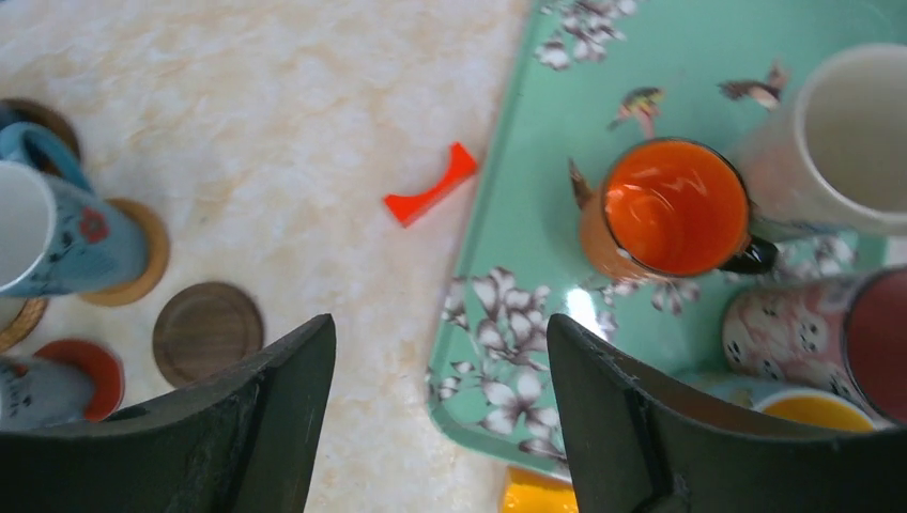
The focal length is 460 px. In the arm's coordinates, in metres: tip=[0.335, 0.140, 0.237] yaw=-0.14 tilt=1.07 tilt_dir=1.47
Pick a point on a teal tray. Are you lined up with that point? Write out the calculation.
Teal tray: at (625, 52)
Going straight down, the gripper lands at: (464, 340)
Error right in the image ≈ 0.136 m
Error up in the image ≈ 0.237 m
Image right, in the arm's axes = (cos(yaw), sin(yaw)) = (cos(-0.14), sin(-0.14)) = (0.990, -0.140)
Image up, in the arm's axes = (-sin(yaw), cos(yaw)) = (0.140, 0.990)
Move = error right × image right + error up × image up = 0.136 × (0.990, -0.140) + 0.237 × (0.140, 0.990) = (0.168, 0.216) m
Goal = tip + move = (0.335, 0.140) + (0.168, 0.216) = (0.503, 0.356) m
Length of the move = √(0.168² + 0.216²) = 0.274 m
Lined up (within 0.02 m)? 0.274 ≥ 0.02, so no
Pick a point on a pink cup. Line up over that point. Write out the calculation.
Pink cup: at (814, 333)
Going straight down, the gripper lands at: (464, 340)
Error right in the image ≈ 0.197 m
Error up in the image ≈ 0.000 m
Image right, in the arm's axes = (cos(yaw), sin(yaw)) = (cos(-0.14), sin(-0.14)) = (0.990, -0.140)
Image up, in the arm's axes = (-sin(yaw), cos(yaw)) = (0.140, 0.990)
Move = error right × image right + error up × image up = 0.197 × (0.990, -0.140) + 0.000 × (0.140, 0.990) = (0.195, -0.028) m
Goal = tip + move = (0.335, 0.140) + (0.195, -0.028) = (0.530, 0.112) m
Length of the move = √(0.195² + (-0.028)²) = 0.197 m
Lined up before moving (within 0.02 m)? 0.197 ≥ 0.02, so no
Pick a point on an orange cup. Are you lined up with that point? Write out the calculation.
Orange cup: at (665, 213)
Going straight down, the gripper lands at: (464, 340)
Error right in the image ≈ 0.155 m
Error up in the image ≈ 0.096 m
Image right, in the arm's axes = (cos(yaw), sin(yaw)) = (cos(-0.14), sin(-0.14)) = (0.990, -0.140)
Image up, in the arm's axes = (-sin(yaw), cos(yaw)) = (0.140, 0.990)
Move = error right × image right + error up × image up = 0.155 × (0.990, -0.140) + 0.096 × (0.140, 0.990) = (0.167, 0.073) m
Goal = tip + move = (0.335, 0.140) + (0.167, 0.073) = (0.502, 0.213) m
Length of the move = √(0.167² + 0.073²) = 0.182 m
Lined up (within 0.02 m)? 0.182 ≥ 0.02, so no
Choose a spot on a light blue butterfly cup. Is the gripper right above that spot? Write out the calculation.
Light blue butterfly cup: at (74, 246)
Going straight down, the gripper lands at: (464, 340)
Error right in the image ≈ -0.243 m
Error up in the image ≈ 0.056 m
Image right, in the arm's axes = (cos(yaw), sin(yaw)) = (cos(-0.14), sin(-0.14)) = (0.990, -0.140)
Image up, in the arm's axes = (-sin(yaw), cos(yaw)) = (0.140, 0.990)
Move = error right × image right + error up × image up = -0.243 × (0.990, -0.140) + 0.056 × (0.140, 0.990) = (-0.233, 0.089) m
Goal = tip + move = (0.335, 0.140) + (-0.233, 0.089) = (0.102, 0.229) m
Length of the move = √((-0.233)² + 0.089²) = 0.249 m
Lined up (within 0.02 m)? 0.249 ≥ 0.02, so no
